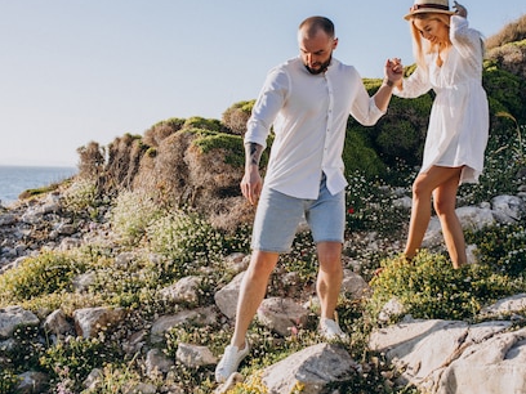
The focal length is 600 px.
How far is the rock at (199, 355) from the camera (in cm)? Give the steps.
Opposite edges: (175, 353), (218, 359)
Actual size: about 38.6 cm
Size in pixels = sqrt((218 - 175)^2 + (359 - 353)^2) = 43 px
Distance = focal length * actual size / size in pixels = 600 * 38.6 / 43 = 538.6 cm
